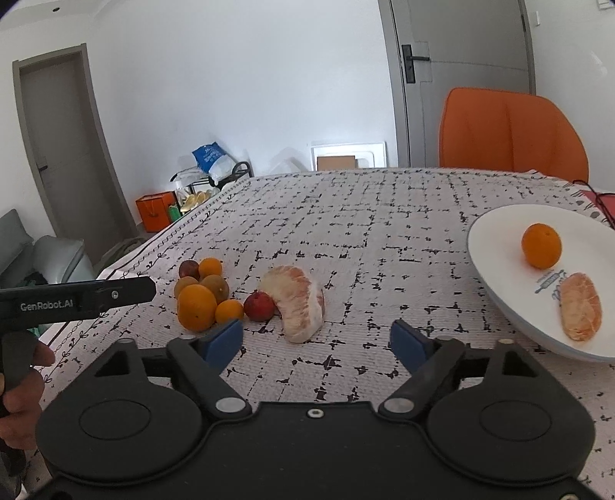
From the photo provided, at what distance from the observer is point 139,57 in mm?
1587

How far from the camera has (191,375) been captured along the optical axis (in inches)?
2.59

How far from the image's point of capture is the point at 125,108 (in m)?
1.883

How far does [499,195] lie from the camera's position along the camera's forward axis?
1.134 ft

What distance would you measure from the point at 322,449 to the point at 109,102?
3042 mm

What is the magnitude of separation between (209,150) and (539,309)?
2020mm

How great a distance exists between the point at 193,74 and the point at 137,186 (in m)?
1.274

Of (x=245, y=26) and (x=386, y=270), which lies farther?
(x=245, y=26)

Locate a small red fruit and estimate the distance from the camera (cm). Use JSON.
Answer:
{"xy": [260, 306], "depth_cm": 22.3}

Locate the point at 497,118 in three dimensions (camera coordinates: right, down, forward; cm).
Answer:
(49.0, -36.9, 59.9)

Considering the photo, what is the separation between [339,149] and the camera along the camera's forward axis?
66.58 inches

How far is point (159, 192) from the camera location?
2.300 m

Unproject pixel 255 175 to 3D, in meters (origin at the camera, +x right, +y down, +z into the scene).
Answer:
(-0.438, -0.566, 1.976)

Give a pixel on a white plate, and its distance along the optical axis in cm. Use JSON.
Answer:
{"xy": [484, 239], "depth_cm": 22.1}

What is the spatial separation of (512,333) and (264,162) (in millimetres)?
1937

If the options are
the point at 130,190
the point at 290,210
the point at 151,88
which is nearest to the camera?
the point at 290,210

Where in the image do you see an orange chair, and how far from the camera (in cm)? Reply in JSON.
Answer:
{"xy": [511, 131], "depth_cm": 60.5}

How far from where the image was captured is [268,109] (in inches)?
66.15

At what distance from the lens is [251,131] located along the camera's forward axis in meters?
1.797

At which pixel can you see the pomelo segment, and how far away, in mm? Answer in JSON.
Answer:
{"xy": [296, 304], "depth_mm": 218}
